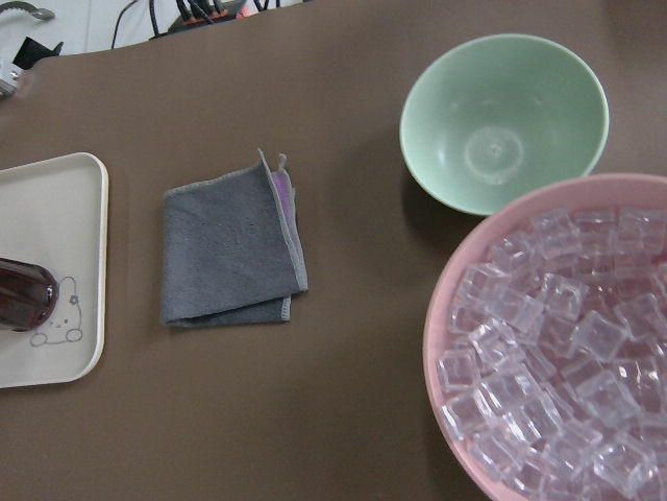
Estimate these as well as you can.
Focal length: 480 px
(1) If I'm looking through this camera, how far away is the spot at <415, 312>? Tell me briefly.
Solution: Close to 373 mm.
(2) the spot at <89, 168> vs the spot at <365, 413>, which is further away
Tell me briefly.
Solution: The spot at <89, 168> is the farther one.
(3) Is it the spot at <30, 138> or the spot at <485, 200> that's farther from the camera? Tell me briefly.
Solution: That would be the spot at <30, 138>.
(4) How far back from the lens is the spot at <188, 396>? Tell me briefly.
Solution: The spot at <188, 396> sits about 409 mm away.
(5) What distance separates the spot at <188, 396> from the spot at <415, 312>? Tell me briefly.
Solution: Roughly 204 mm.
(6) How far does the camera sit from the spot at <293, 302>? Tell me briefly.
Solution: 401 mm from the camera.
